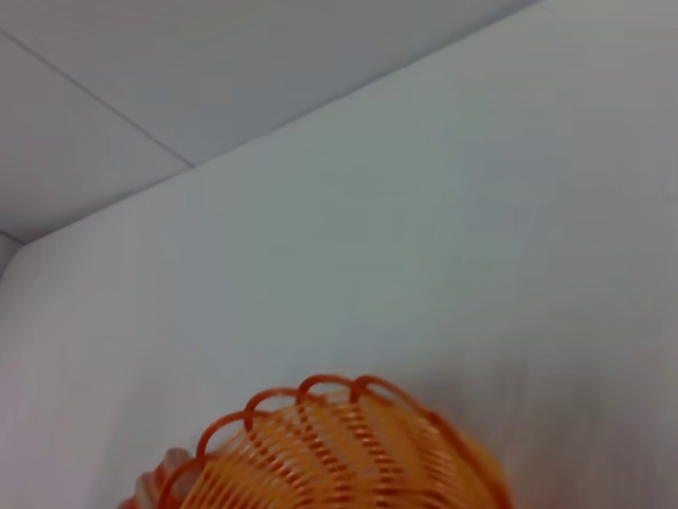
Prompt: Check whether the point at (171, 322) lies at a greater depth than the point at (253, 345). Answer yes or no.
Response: Yes.

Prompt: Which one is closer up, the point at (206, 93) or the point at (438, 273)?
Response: The point at (438, 273).

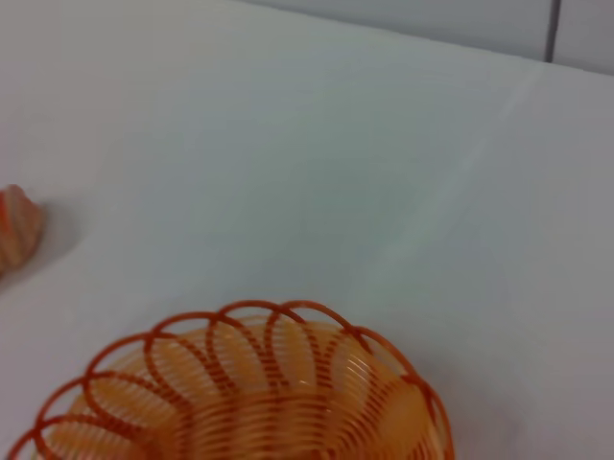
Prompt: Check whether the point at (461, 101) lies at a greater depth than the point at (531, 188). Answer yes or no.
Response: Yes.

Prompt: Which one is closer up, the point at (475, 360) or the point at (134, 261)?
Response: The point at (475, 360).

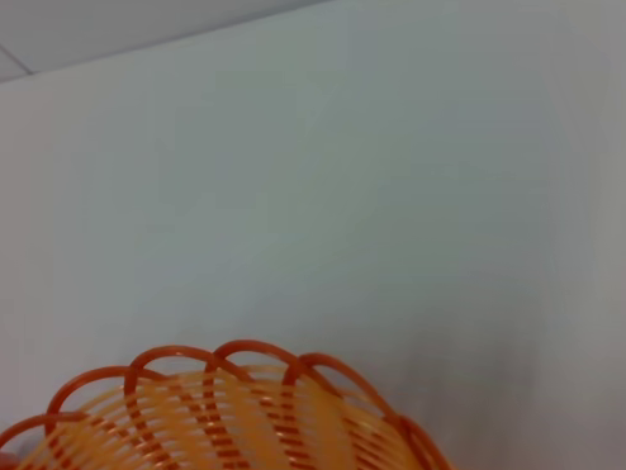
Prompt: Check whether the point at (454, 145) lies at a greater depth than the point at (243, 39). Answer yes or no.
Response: No.

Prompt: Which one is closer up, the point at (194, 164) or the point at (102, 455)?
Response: The point at (102, 455).

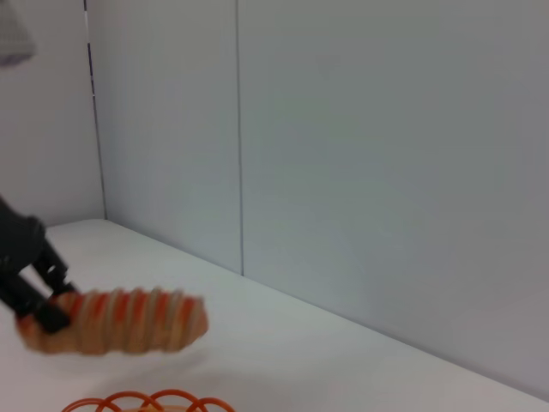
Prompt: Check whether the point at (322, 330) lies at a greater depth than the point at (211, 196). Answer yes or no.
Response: No.

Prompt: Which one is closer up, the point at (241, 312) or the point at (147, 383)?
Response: The point at (147, 383).

